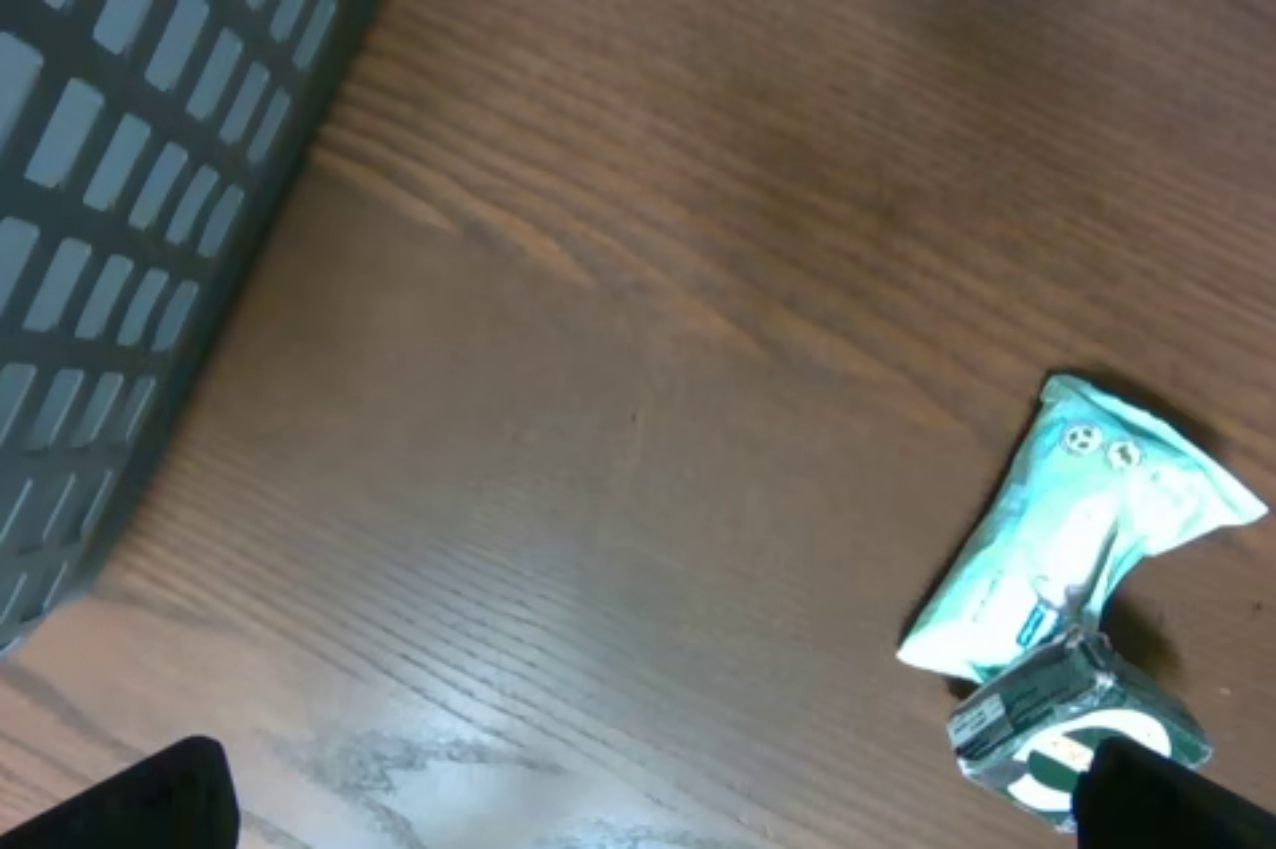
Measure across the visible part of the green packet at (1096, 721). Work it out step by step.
Real size ≈ 6.5 cm
Opposite edges: (1001, 792), (1152, 681)
Size in the image = √((1152 - 1001)² + (792 - 681)²) = 187 px
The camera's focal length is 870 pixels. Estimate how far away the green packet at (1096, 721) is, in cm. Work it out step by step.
Distance = focal length · real size / size in the image = 870 · 6.5 / 187 = 30.2 cm
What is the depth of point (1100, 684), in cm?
28.6
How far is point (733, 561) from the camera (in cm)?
34.2
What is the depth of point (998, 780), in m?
0.308
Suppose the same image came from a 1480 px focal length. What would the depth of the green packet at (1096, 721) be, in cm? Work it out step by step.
Distance = focal length · real size / size in the image = 1480 · 6.5 / 187 = 51.4 cm
